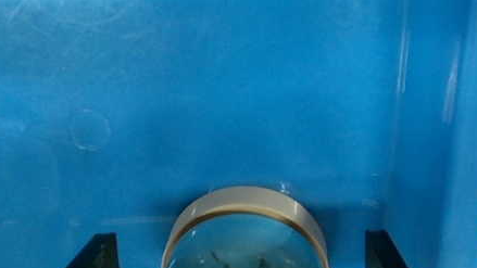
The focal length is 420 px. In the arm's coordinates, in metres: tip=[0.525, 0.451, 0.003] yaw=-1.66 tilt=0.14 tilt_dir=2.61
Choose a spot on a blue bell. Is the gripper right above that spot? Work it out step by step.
Blue bell: at (241, 266)
Going straight down, the gripper lands at: (241, 239)
Gap right in the picture ≈ 0.004 m
Gap up in the picture ≈ 0.010 m, after correcting for the viewing angle (in raw pixels, the point is below the landing spot)
Picture right, in the arm's axes = (cos(yaw), sin(yaw)) = (cos(-1.66), sin(-1.66)) = (-0.089, -0.996)
Picture up, in the arm's axes = (-sin(yaw), cos(yaw)) = (0.996, -0.089)
Move = gap right × picture right + gap up × picture up = 0.004 × (-0.089, -0.996) + 0.010 × (0.996, -0.089) = (0.010, -0.005) m
Goal = tip + move = (0.525, 0.451) + (0.010, -0.005) = (0.535, 0.446) m
Length of the move = √(0.010² + (-0.005)²) = 0.011 m
Lined up (within 0.02 m)? 0.011 < 0.02, so yes
